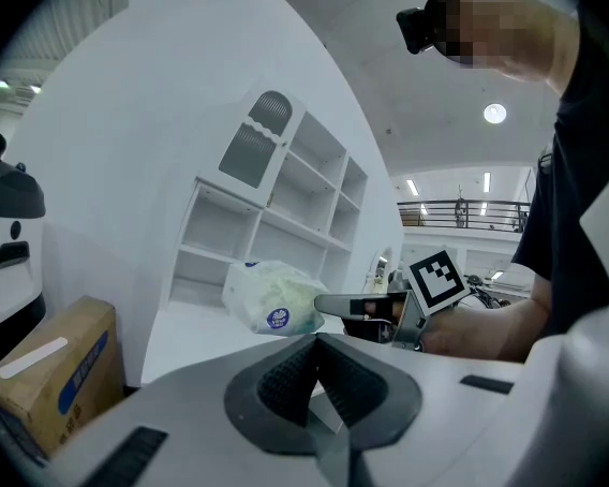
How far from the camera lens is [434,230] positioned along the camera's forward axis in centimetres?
342.4

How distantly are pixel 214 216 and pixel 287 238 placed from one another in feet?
1.567

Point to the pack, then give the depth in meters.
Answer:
(273, 296), 0.165 meters

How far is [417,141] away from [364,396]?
5856mm

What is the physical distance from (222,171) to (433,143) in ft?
18.396

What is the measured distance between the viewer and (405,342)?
0.141 m

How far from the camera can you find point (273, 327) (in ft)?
0.531

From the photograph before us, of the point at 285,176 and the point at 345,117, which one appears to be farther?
the point at 345,117

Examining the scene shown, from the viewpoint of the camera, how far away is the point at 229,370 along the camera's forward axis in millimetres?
58

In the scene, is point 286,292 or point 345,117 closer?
point 286,292

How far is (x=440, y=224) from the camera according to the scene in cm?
368.7

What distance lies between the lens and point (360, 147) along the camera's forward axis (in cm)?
146.4

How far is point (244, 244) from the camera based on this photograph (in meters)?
0.709

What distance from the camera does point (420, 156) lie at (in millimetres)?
3903

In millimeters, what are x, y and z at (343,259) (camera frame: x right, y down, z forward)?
(287, 114, 1159)

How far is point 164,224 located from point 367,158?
1790mm

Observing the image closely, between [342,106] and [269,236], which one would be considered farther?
[342,106]

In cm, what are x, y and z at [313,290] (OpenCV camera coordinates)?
(1.2, 6.3, 21.4)
